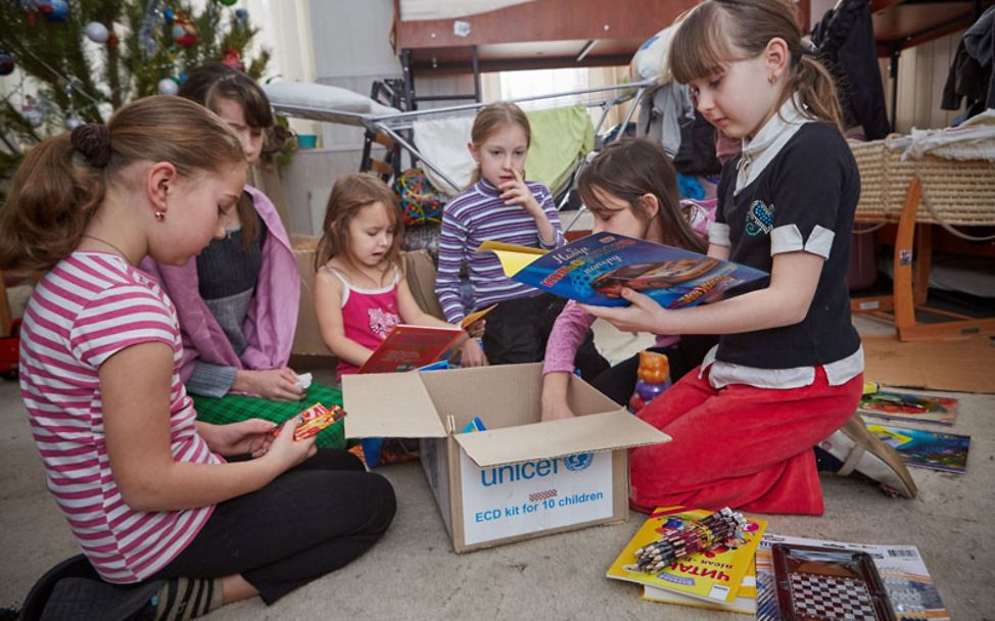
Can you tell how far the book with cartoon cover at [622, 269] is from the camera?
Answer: approximately 134 cm
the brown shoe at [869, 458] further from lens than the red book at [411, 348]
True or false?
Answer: false
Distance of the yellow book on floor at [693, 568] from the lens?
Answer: approximately 135 cm
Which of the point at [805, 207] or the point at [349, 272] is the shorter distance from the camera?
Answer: the point at [805, 207]
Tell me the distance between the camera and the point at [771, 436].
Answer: approximately 157 cm
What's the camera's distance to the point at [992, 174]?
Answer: approximately 240 cm
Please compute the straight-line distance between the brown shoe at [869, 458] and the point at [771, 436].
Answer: approximately 21 cm
